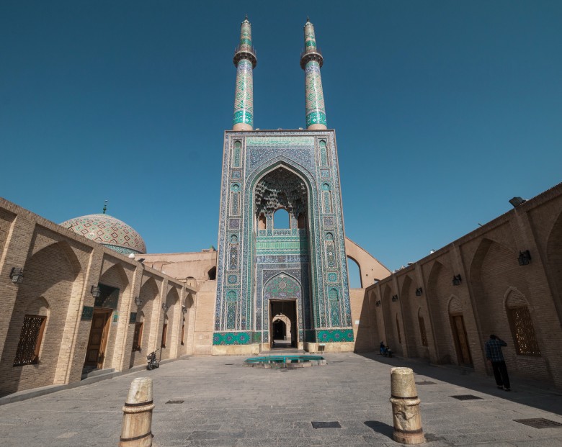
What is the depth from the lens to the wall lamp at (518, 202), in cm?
661.5
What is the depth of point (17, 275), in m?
6.203
